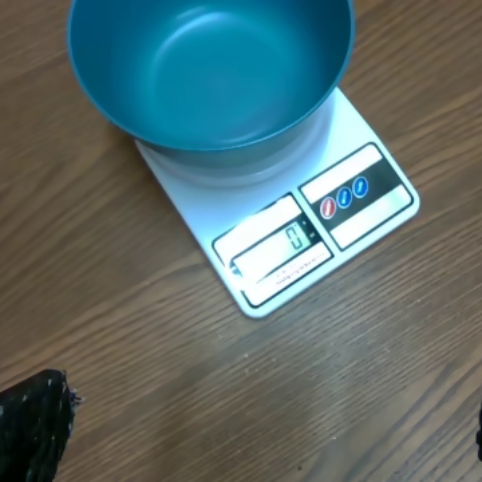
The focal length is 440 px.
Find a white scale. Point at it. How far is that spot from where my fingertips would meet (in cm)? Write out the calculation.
Where the fingertips would meet: pixel (279, 395), depth ≈ 9.5 cm
White scale: pixel (287, 214), depth ≈ 30.7 cm
Forward = object depth - fingertip depth = 30.7 - 9.5 = 21.2 cm
Right of the fingertips ≈ 0.3 cm
Down from the fingertips ≈ -5.3 cm
Total distance = √(forward² + right² + down²) = √(21.2² + 0.3² + (-5.3)²) = 21.9 cm
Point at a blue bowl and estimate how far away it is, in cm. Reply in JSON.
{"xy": [206, 72], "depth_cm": 31.3}
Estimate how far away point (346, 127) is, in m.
0.323
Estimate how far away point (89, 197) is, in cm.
33.2
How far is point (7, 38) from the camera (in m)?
0.369
